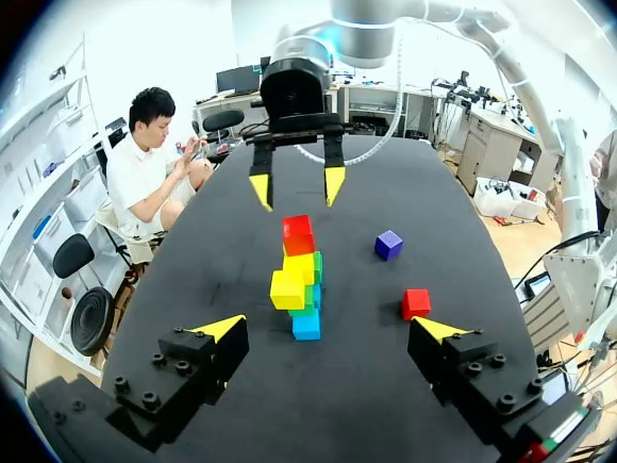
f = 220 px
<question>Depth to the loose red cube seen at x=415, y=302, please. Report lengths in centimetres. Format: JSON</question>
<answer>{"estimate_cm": 24.7}</answer>
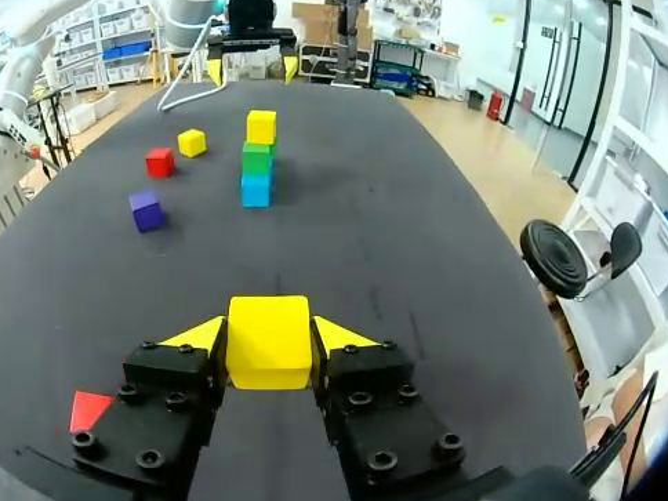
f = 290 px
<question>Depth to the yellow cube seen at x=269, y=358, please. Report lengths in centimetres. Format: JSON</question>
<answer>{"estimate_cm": 9.0}</answer>
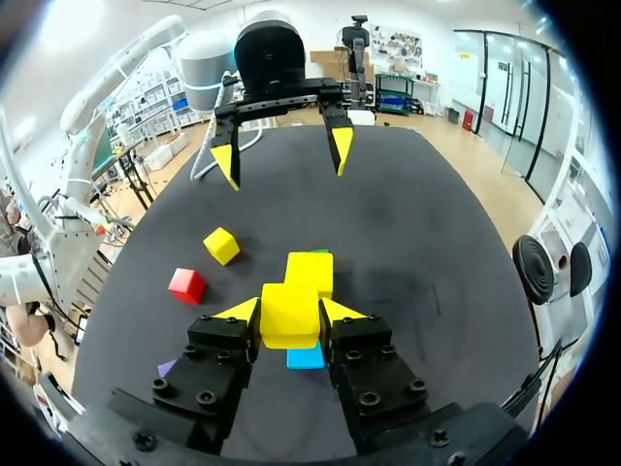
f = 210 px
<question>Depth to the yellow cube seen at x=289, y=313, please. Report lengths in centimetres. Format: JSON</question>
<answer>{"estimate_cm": 9.1}</answer>
